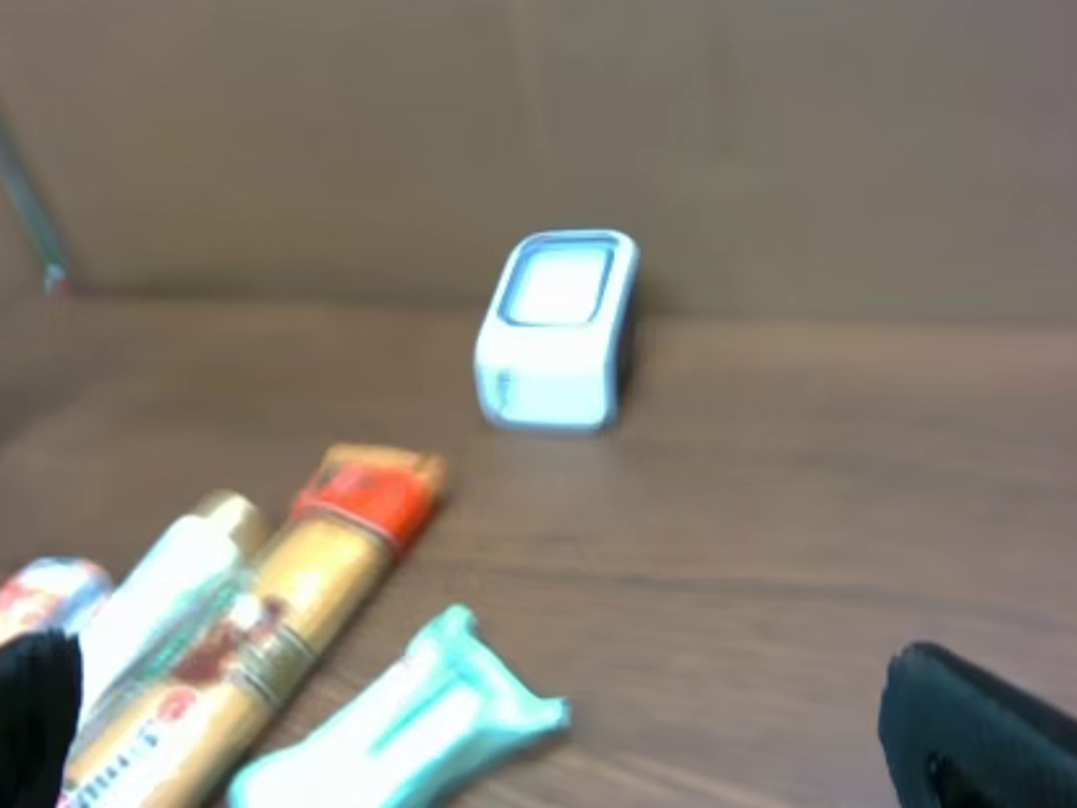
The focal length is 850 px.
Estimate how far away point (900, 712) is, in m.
0.091
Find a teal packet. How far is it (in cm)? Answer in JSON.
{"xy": [445, 715], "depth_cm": 34.2}
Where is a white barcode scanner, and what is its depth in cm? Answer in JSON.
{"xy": [550, 359], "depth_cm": 54.2}
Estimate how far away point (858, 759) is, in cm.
32.2
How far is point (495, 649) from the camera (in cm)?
40.7
